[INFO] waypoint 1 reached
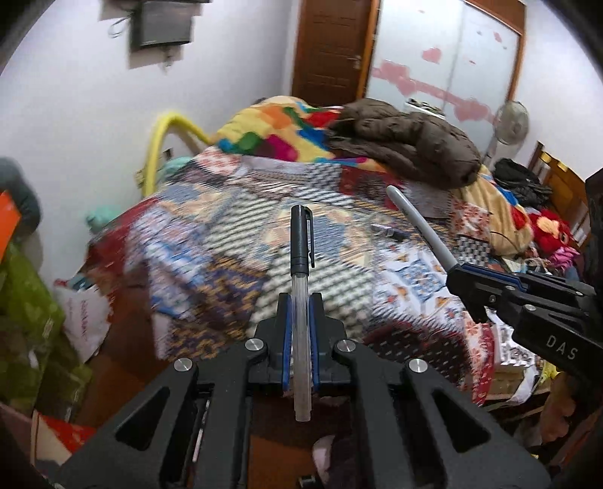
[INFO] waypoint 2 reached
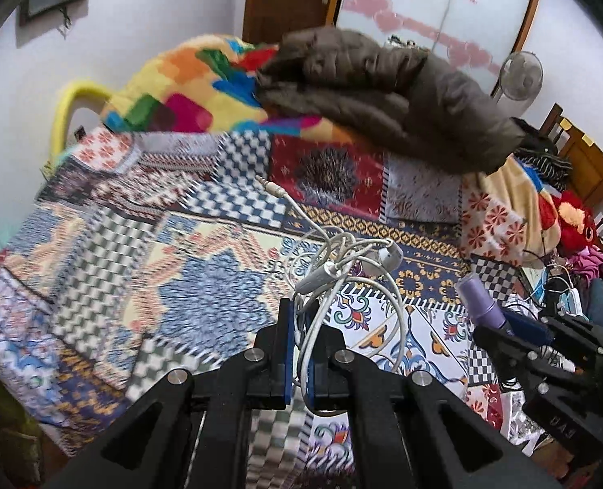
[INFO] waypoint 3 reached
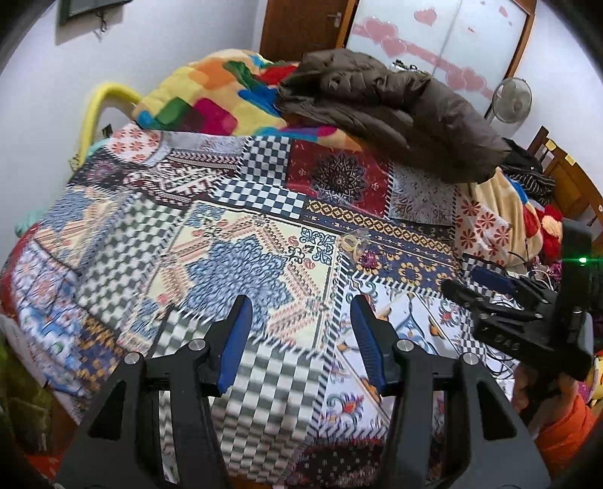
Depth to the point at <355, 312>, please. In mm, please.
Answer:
Approximately 111 mm.
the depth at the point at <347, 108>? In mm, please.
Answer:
Approximately 407 mm.
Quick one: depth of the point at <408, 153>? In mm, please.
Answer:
Approximately 380 mm.
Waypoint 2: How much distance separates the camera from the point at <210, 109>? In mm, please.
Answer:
Approximately 466 mm.
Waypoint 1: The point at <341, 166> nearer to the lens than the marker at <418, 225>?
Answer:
No.
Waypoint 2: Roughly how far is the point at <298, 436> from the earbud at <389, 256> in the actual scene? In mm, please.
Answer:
Approximately 197 mm.
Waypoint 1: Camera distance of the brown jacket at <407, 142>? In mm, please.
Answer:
Approximately 602 mm.
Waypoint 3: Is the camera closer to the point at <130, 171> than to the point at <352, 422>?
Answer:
No.
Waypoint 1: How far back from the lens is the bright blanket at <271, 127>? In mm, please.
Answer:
Approximately 791 mm.
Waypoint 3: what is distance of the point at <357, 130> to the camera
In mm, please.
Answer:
Approximately 403 mm.
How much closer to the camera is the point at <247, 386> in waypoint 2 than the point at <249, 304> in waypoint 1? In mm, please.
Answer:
313 mm.
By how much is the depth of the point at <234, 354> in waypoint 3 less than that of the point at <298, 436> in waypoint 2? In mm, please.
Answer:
107 mm.
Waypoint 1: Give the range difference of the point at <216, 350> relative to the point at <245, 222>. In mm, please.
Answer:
Approximately -105 mm.
